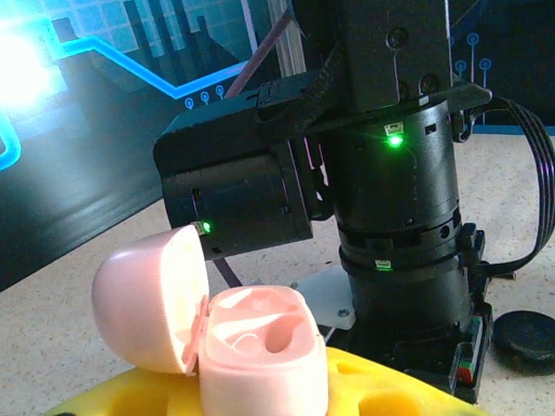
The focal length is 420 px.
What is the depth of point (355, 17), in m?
0.13
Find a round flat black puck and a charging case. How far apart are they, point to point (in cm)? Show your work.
Round flat black puck: at (532, 341), depth ≈ 27.4 cm
Charging case: at (262, 396), depth ≈ 5.7 cm
Offset in the image plane ≈ 18.9 cm
Depth offset = 27.4 - 5.7 = 21.7 cm
Distance = √(offset in the image plane² + depth offset²) = √(18.9² + 21.7²) = 28.8 cm
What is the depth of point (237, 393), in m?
0.06
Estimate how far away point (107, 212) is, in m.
0.64
